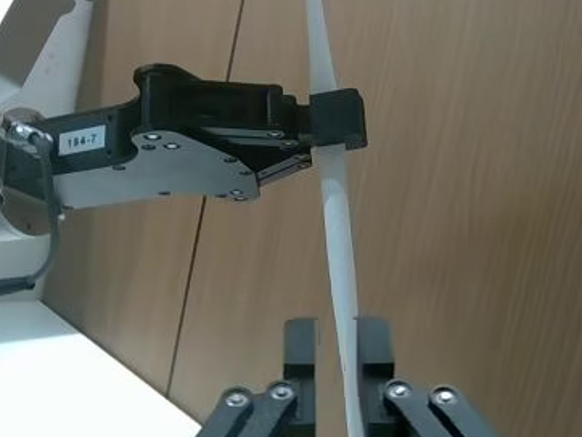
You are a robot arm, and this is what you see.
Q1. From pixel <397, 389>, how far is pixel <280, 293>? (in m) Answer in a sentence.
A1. The vector from pixel <397, 389> to pixel <280, 293> has a length of 0.513 m.

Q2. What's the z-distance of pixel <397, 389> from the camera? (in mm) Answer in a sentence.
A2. Pixel <397, 389> appears at a camera distance of 140 mm.

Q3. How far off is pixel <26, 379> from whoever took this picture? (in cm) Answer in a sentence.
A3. The range from the camera to pixel <26, 379> is 71.7 cm.

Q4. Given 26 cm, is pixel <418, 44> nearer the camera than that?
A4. Nope.

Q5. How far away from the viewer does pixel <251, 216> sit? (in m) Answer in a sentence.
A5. Pixel <251, 216> sits 0.680 m from the camera.

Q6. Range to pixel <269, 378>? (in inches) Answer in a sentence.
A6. The z-distance from the camera to pixel <269, 378> is 25.7 in.

